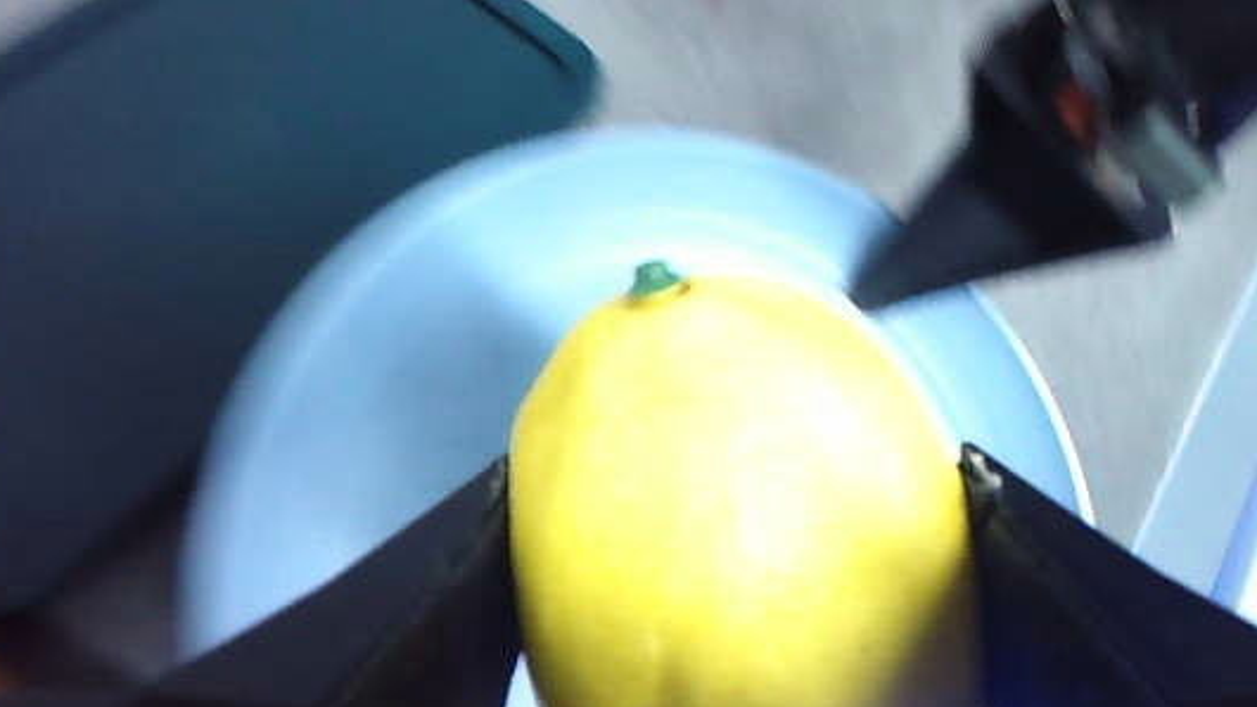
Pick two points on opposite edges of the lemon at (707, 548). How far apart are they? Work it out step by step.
Actual size ≈ 4.7 cm
Endpoints: (513, 548), (968, 548)
Size in pixels = 968 − 513 = 455 px
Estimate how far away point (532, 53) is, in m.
0.427
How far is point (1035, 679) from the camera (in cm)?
9.7
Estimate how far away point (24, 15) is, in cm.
39.2
